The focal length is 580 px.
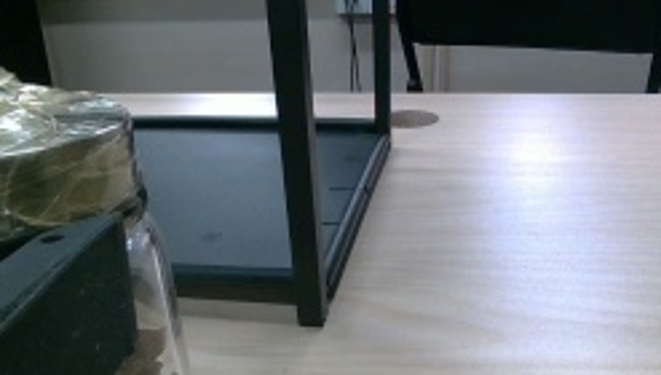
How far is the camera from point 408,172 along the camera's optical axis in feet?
1.336

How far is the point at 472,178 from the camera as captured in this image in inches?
15.53

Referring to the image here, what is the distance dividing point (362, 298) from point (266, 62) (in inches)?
61.03

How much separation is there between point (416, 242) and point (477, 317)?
7.2 cm

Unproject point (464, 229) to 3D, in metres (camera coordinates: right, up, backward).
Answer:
(0.076, -0.023, -0.325)

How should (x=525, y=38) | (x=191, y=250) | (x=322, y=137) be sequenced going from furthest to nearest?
(x=525, y=38)
(x=322, y=137)
(x=191, y=250)

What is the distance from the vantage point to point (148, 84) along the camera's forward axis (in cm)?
184.2

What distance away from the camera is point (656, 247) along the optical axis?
294 mm

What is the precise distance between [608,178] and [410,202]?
0.456 ft

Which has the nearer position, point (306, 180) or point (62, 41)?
point (306, 180)

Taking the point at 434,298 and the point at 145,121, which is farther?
the point at 145,121

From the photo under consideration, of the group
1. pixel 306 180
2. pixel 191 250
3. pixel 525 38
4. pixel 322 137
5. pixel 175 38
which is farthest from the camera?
pixel 175 38

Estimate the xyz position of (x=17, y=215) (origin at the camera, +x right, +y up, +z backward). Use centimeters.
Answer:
(-5.0, -0.4, -9.4)

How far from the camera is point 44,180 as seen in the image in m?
0.093

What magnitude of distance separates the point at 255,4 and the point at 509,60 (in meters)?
0.735

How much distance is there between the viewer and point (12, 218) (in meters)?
0.095

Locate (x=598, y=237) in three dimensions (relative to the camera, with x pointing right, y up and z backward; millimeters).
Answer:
(145, -27, -308)

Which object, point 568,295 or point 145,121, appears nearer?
point 568,295

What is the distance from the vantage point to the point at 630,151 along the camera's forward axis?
42.4cm

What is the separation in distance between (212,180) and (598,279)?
0.769 feet

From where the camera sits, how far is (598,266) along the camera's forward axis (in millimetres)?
279

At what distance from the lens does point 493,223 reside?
1.076 feet

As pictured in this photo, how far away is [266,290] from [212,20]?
1.591 metres
